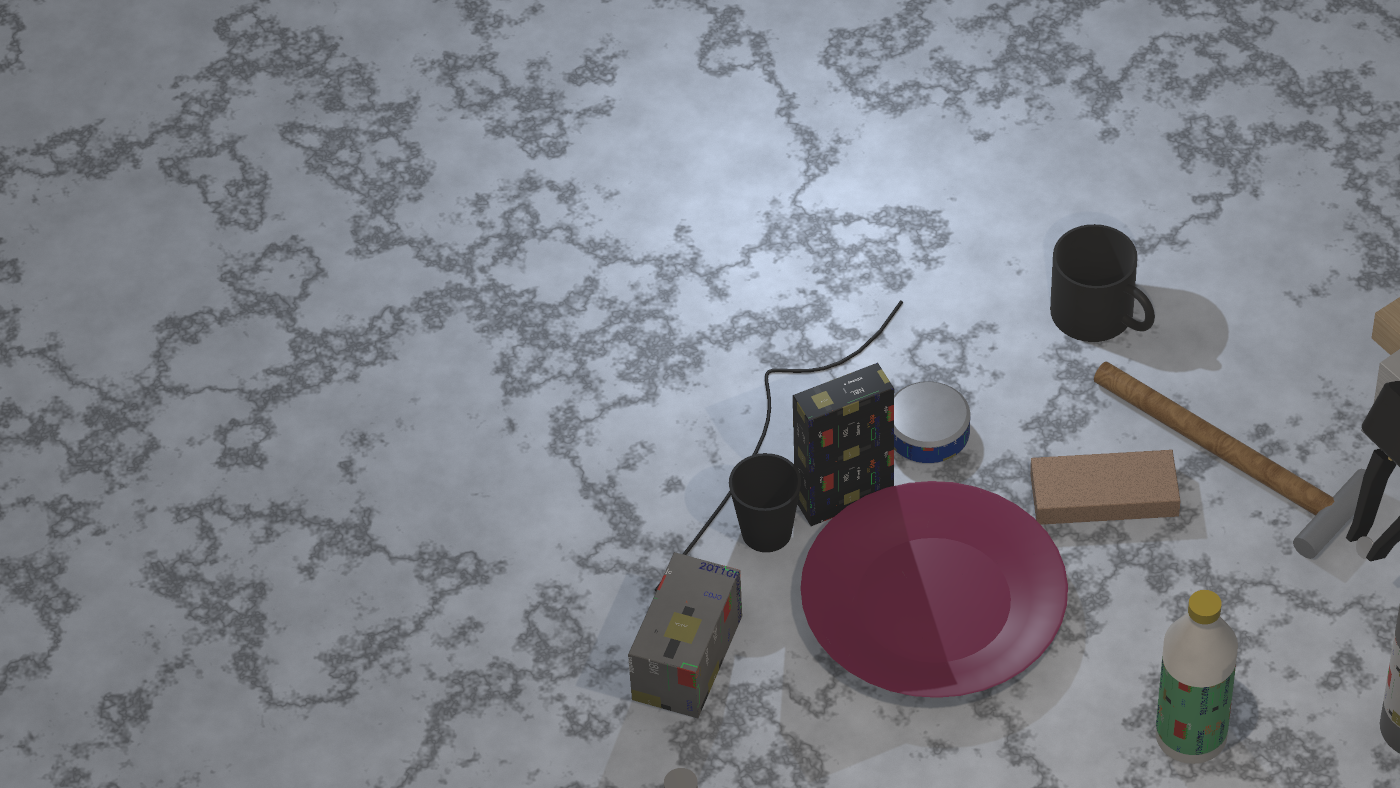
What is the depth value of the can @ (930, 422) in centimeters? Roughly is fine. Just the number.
413
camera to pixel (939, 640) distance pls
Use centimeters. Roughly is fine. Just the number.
400
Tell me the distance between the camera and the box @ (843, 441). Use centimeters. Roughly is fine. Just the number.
401
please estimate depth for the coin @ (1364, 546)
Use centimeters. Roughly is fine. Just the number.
387
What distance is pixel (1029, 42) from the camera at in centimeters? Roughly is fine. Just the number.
450
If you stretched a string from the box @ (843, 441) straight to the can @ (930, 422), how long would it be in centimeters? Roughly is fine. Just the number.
15
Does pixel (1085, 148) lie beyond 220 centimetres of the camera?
yes
